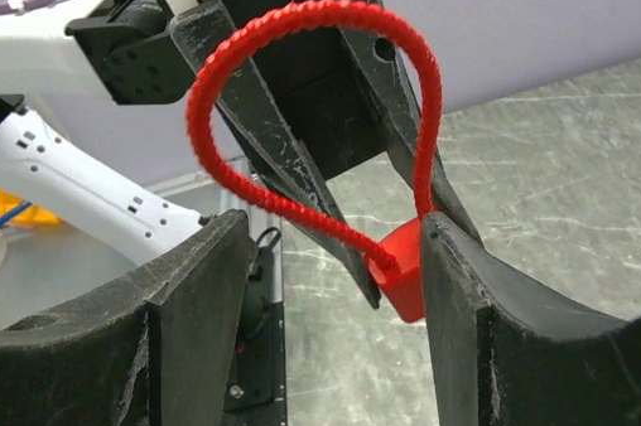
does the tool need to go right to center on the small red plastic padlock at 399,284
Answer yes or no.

yes

